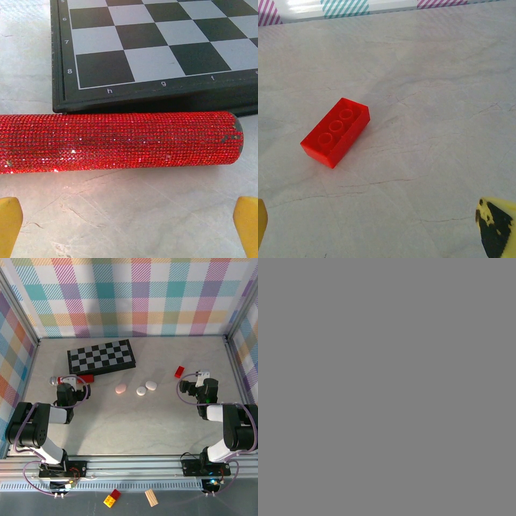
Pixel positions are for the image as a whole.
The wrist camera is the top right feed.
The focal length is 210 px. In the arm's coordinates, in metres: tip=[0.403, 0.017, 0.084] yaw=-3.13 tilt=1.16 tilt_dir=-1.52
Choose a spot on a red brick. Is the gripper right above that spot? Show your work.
Red brick: pixel (336, 132)
Going straight down, the gripper lands at: (381, 245)
Gap right in the image ~ -0.033 m
Gap up in the image ~ 0.083 m
Image right, in the arm's axes = (cos(yaw), sin(yaw)) = (cos(-3.13), sin(-3.13)) = (-1.000, -0.012)
Image up, in the arm's axes = (-sin(yaw), cos(yaw)) = (0.012, -1.000)
Move = gap right * image right + gap up * image up = -0.033 * (-1.000, -0.012) + 0.083 * (0.012, -1.000) = (0.034, -0.083) m
Target = tip + move = (0.403, 0.017) + (0.034, -0.083) = (0.437, -0.066) m
Distance to move = sqrt(0.034**2 + (-0.083)**2) = 0.090 m
Lined up (within 0.02 m)? 0.090 >= 0.02, so no
